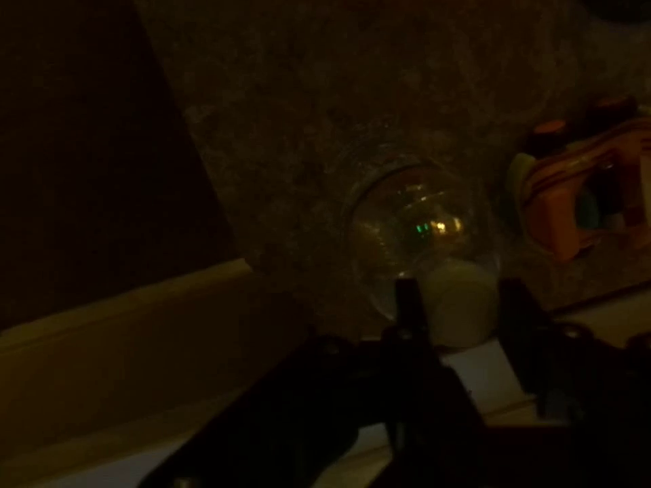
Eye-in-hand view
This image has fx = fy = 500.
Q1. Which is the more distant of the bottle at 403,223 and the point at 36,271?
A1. The farther one is the point at 36,271.

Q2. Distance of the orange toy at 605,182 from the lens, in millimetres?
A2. Roughly 287 millimetres.

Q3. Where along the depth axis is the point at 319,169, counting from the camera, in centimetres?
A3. It's roughly 32.9 centimetres from the lens.

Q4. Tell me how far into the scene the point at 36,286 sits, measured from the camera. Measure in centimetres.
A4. 94.3 centimetres.

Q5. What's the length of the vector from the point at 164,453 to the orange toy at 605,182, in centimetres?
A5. It comes to 45.3 centimetres.

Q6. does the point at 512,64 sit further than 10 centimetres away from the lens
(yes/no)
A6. yes

